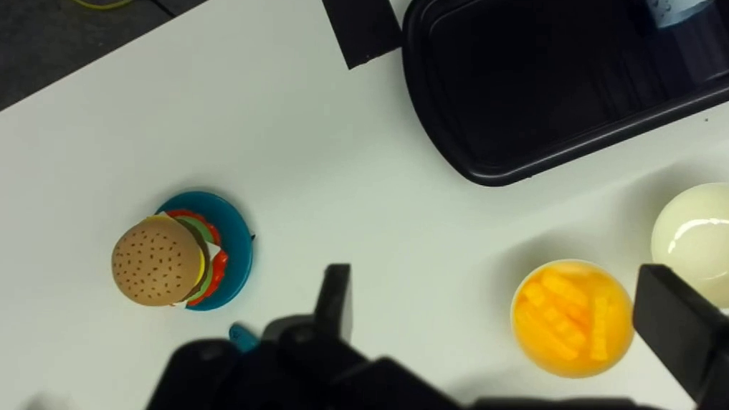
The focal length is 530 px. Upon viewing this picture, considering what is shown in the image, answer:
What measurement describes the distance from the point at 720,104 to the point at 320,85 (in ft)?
0.962

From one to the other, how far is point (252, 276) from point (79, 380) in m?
0.193

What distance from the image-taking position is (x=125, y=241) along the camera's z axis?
39.6 centimetres

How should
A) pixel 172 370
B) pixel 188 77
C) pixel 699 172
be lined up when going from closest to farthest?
pixel 172 370
pixel 699 172
pixel 188 77

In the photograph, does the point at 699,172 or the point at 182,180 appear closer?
the point at 699,172

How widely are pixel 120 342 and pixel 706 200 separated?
475mm

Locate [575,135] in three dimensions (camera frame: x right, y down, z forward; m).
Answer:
(0.154, -0.051, 0.378)

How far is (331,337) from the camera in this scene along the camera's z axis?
0.383 feet

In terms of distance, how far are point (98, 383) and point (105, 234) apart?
0.133m

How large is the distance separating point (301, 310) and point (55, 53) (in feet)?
4.380

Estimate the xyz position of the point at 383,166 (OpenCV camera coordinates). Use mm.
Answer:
(15, -30, 414)

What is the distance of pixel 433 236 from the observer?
15.92 inches

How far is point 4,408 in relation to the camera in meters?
0.498

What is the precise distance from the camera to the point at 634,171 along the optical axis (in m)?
0.370

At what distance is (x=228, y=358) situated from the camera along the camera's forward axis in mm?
108

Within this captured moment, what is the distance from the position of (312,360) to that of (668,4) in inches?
13.85

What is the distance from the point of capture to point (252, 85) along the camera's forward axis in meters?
0.440

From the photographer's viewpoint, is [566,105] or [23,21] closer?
[566,105]

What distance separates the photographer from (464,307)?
0.399 metres

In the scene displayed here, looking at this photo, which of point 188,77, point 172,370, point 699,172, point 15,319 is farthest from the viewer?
point 15,319

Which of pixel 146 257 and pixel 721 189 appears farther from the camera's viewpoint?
pixel 146 257

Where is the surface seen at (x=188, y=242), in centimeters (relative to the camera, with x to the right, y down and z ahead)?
(-12.9, 2.8, 39.5)

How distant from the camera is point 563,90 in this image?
0.384 m
